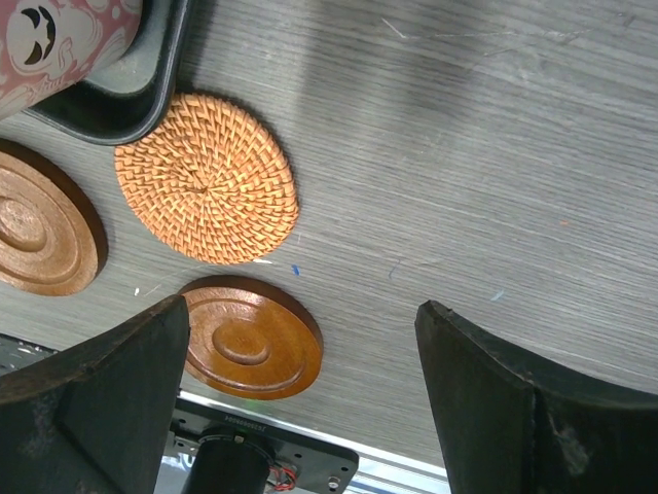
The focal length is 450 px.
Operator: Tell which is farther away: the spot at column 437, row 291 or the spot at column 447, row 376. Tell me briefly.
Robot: The more distant is the spot at column 437, row 291.
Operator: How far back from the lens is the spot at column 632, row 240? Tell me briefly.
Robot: 0.220 m.
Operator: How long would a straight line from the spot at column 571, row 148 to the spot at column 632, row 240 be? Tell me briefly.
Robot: Just about 0.061 m.
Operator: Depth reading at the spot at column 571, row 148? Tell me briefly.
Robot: 0.198 m or so.
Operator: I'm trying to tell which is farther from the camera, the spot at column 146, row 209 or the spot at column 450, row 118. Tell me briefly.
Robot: The spot at column 146, row 209.
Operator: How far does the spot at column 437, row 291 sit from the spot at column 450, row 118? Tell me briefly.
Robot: Somewhere around 0.101 m.
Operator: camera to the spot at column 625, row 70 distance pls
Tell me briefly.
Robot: That's 0.178 m.
